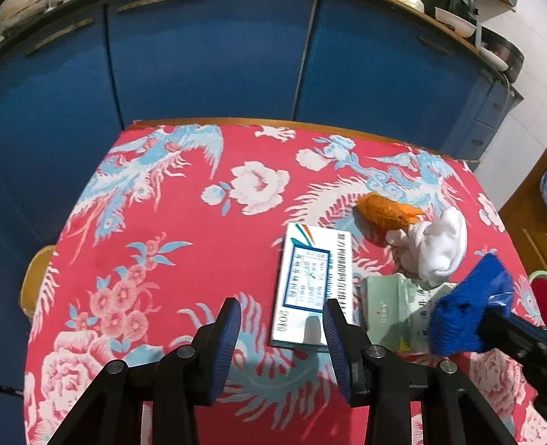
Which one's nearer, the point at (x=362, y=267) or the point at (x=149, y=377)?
point at (x=149, y=377)

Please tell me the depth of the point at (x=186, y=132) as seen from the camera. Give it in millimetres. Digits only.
288

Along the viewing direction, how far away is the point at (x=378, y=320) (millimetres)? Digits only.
140

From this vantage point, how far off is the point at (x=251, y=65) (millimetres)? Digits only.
410

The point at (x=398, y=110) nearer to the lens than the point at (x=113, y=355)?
no

